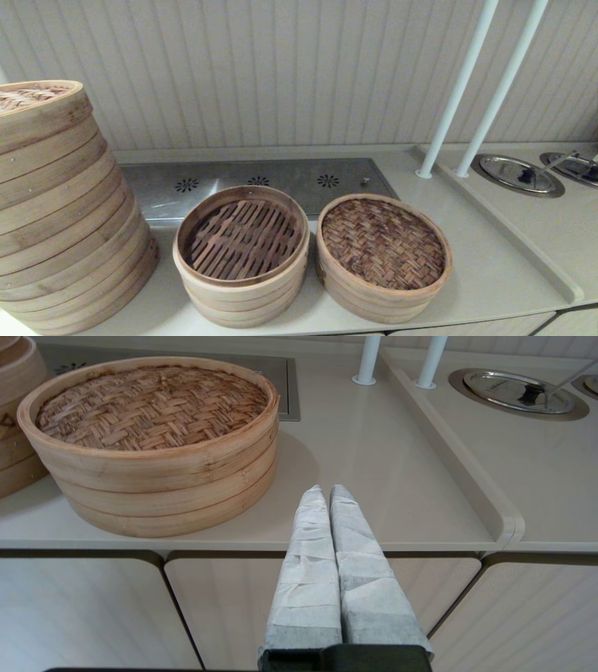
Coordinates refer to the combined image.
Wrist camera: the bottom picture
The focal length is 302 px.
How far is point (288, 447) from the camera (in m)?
0.461
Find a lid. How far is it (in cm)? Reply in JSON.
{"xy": [149, 406], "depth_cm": 33.5}
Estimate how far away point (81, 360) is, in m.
0.676
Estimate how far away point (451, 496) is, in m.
0.392
